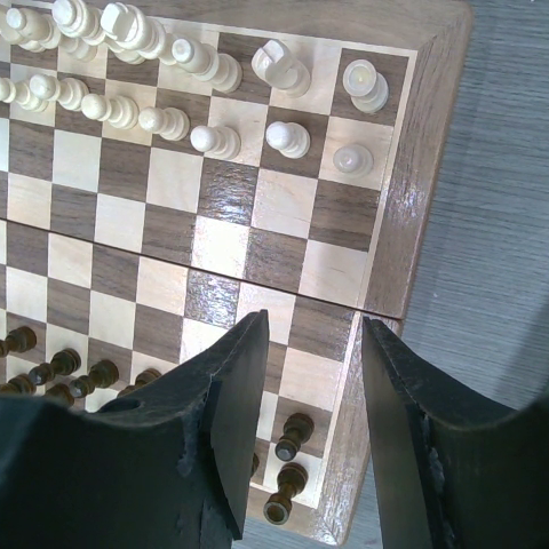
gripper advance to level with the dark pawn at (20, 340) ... 59 millimeters
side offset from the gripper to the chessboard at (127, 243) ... left 104 millimeters
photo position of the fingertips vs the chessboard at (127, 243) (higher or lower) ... lower
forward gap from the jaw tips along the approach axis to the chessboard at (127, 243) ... 88 millimeters
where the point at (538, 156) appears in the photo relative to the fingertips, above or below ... above
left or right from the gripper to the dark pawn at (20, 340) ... left
